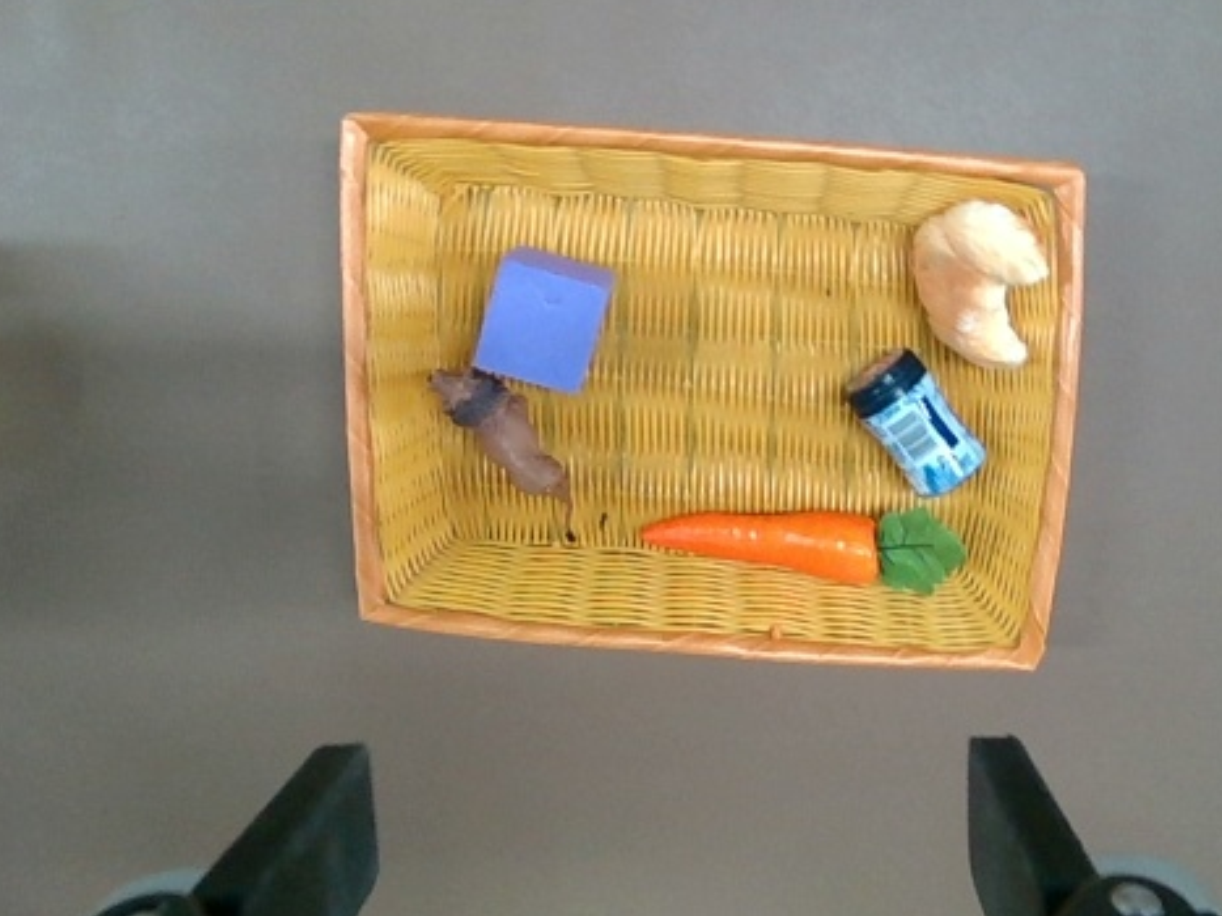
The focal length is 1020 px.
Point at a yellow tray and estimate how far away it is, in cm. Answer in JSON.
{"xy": [754, 252], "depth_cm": 59.4}
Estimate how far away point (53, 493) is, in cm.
62.2
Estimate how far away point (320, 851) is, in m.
0.130
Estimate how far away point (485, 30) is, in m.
0.580
